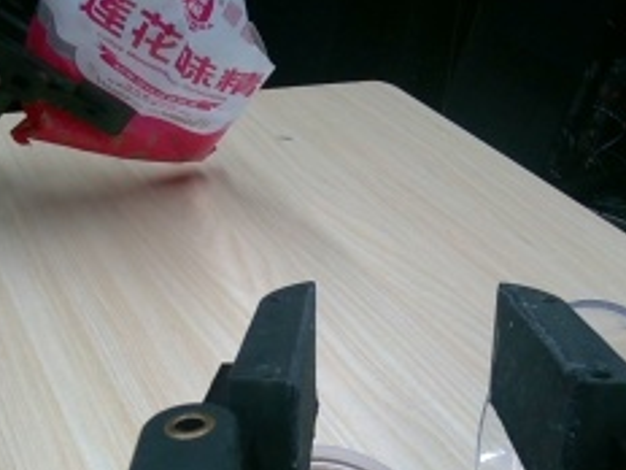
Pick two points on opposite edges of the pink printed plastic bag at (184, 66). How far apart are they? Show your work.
True size ≈ 13.2 cm
Edge pixels: (55, 66), (271, 66)
Size in pixels = 271 - 55 = 216 px
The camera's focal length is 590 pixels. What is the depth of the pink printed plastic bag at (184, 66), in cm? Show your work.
Distance from the camera = focal length * true size / size in pixels = 590 * 13.2 / 216 = 36.1 cm
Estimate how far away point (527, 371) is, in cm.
8.9
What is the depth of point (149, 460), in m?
0.063
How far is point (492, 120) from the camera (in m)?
1.665
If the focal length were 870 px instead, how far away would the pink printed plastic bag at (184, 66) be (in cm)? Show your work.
Distance from the camera = focal length * true size / size in pixels = 870 * 13.2 / 216 = 53.2 cm
